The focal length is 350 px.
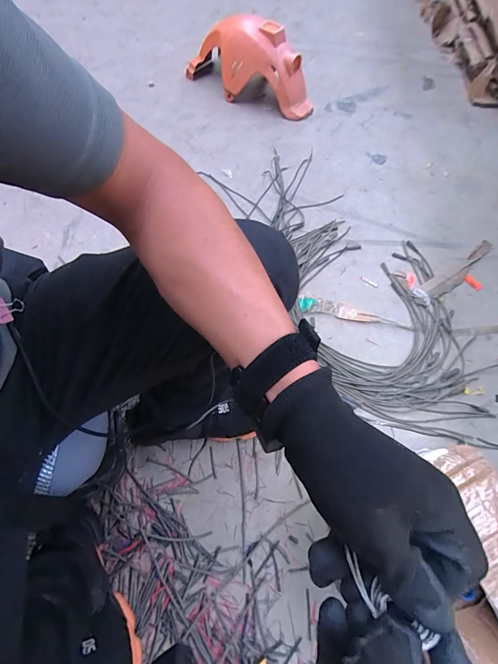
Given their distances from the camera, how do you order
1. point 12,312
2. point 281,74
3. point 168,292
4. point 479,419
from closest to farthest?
point 168,292, point 12,312, point 479,419, point 281,74

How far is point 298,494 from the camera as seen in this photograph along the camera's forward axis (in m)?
0.65

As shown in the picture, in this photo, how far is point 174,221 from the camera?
0.806 ft

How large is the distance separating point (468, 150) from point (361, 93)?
0.43m

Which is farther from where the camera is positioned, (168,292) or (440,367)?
(440,367)

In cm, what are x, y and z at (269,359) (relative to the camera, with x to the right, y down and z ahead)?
(1.3, 1.7, 22.3)

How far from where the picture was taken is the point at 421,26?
4.656ft

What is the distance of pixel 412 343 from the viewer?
0.79 meters

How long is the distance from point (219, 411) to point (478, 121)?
125.5cm

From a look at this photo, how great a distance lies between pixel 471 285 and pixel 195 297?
859mm

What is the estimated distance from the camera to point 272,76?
109.5cm

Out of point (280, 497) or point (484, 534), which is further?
point (280, 497)

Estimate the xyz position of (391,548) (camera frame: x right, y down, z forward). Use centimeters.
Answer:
(7.4, 11.2, 18.3)

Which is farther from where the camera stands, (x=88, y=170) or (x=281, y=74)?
(x=281, y=74)

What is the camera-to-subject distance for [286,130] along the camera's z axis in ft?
3.67

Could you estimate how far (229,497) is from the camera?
642 millimetres

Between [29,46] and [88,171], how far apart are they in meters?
0.06

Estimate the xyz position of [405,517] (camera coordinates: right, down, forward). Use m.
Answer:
(0.082, 0.097, 0.187)

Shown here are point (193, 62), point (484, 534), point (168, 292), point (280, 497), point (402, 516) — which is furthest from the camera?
point (193, 62)

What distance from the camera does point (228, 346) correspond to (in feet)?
0.79

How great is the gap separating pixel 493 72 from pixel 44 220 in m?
1.50

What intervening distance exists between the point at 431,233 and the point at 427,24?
1.10m

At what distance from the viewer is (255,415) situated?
0.801 ft
